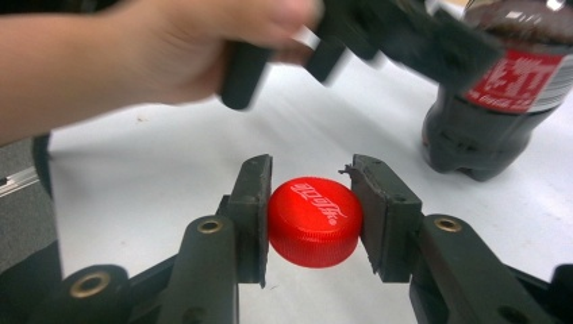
Out of the red bottle cap seen at <314, 219> and the point at <545, 224>, the one further from the camera is the point at <545, 224>.
Of the point at <443, 115> and the point at <100, 47>, the one nearer the lens is the point at <100, 47>.
Between the point at <423, 177> and the point at <338, 300>, the one closer to the camera is the point at <338, 300>.
